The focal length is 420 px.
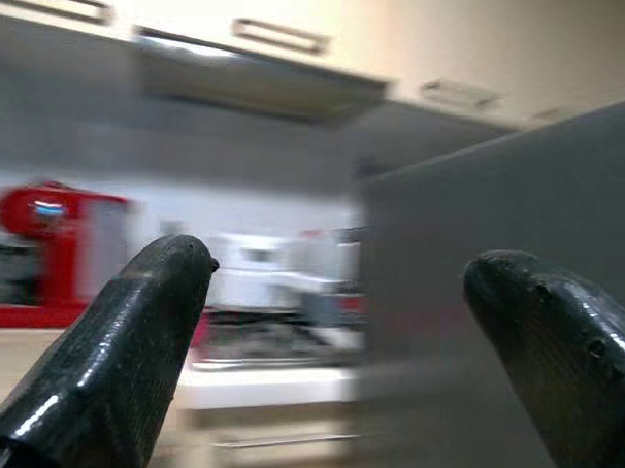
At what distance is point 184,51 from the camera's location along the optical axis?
85.7cm

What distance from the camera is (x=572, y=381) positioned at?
67 millimetres

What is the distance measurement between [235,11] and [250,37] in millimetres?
59

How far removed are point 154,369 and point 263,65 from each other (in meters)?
0.92

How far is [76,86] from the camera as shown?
102.2cm

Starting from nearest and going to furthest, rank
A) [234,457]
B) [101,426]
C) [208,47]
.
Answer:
[101,426] → [234,457] → [208,47]

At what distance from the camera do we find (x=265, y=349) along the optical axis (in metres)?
0.84

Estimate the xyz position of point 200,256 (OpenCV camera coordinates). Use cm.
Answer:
(-2.5, 0.5, 9.5)

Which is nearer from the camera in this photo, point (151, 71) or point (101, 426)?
point (101, 426)

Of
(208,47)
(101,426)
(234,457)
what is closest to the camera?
(101,426)

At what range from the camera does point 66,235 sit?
0.86 m

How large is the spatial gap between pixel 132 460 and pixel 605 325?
0.07 m

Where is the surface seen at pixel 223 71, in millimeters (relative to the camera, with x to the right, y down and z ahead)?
(-201, -366, 930)

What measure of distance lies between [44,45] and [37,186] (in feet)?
0.95

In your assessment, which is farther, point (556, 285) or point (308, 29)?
point (308, 29)

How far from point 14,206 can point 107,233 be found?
0.19 m

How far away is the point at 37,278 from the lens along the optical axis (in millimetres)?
902

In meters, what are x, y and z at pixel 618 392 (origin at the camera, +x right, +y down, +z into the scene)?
(0.044, 0.023, 0.061)

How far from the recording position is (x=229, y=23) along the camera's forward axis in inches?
33.65

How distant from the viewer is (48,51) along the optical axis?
2.810 ft

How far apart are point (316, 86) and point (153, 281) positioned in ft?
3.25

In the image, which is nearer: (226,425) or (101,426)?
(101,426)

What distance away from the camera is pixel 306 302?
100.4 cm
